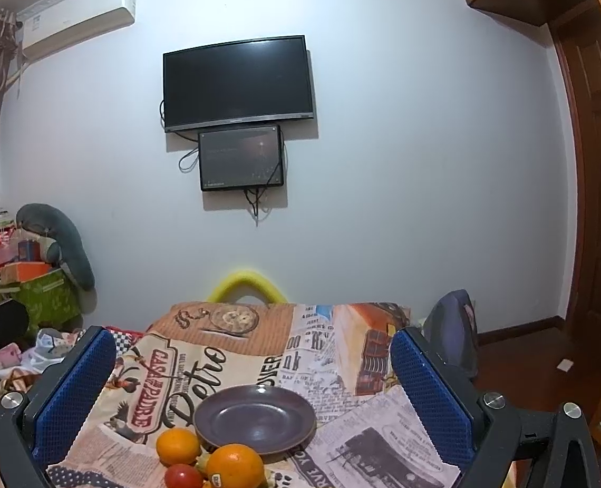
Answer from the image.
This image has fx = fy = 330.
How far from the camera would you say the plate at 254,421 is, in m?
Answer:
0.48 m
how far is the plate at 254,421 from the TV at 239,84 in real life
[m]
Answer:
1.42 m
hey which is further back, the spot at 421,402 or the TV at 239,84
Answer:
The TV at 239,84
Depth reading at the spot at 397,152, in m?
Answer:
1.54 m
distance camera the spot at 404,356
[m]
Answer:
0.11 m
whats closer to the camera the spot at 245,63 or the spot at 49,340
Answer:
The spot at 49,340
